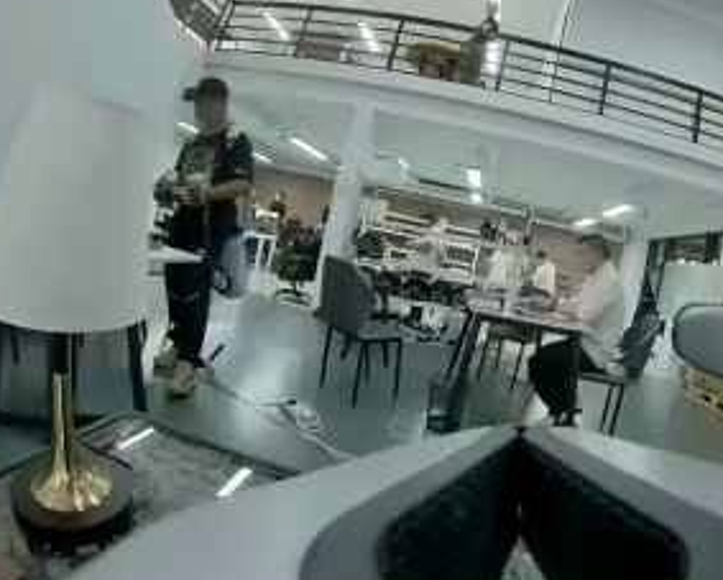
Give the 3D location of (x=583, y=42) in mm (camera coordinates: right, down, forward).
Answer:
(2529, -3102, 3607)

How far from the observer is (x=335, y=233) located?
4.235m

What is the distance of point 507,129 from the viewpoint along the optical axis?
11.885 ft

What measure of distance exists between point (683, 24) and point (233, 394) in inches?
245.50

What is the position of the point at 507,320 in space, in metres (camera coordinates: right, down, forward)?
(0.662, 0.155, 1.715)

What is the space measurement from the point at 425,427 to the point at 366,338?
585mm

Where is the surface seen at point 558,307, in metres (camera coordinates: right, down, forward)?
(1.132, 0.127, 2.067)

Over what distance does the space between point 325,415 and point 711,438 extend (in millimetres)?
2670

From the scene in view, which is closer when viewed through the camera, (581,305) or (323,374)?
(581,305)

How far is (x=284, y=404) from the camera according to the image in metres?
2.104

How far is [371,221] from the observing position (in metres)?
4.440

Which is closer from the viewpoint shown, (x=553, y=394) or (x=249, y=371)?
(x=553, y=394)

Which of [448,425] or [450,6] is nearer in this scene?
[448,425]

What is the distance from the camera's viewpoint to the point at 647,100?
10.835 feet

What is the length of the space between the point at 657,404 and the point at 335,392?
8.835 ft

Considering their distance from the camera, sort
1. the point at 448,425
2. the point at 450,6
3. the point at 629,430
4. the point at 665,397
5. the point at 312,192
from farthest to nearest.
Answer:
the point at 312,192 > the point at 450,6 > the point at 665,397 > the point at 629,430 > the point at 448,425

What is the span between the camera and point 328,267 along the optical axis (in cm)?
227.1

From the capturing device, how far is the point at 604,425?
7.343 ft

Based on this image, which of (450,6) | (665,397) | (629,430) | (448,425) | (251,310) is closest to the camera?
(448,425)

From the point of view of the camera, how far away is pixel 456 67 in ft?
13.644

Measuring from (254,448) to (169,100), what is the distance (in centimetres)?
255.0

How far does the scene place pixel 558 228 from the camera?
6.085 meters

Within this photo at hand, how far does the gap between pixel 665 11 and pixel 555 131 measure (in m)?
2.675
